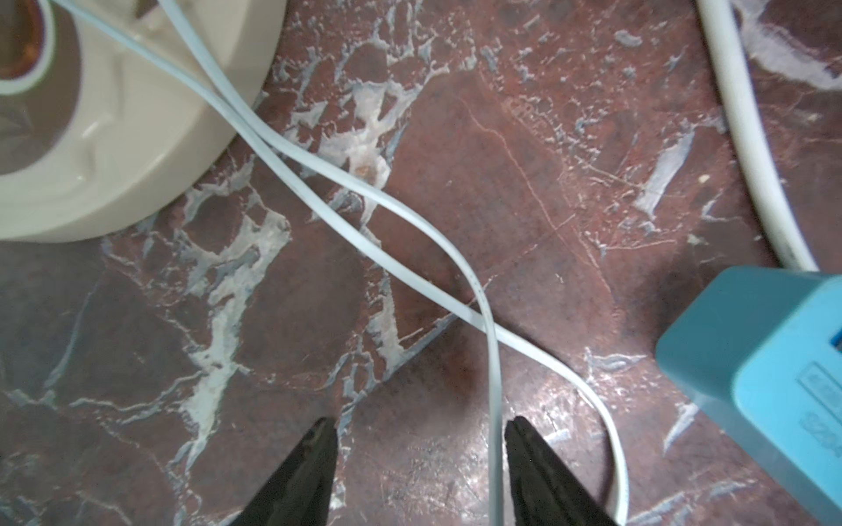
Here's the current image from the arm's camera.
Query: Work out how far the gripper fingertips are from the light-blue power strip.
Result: 9.9 cm
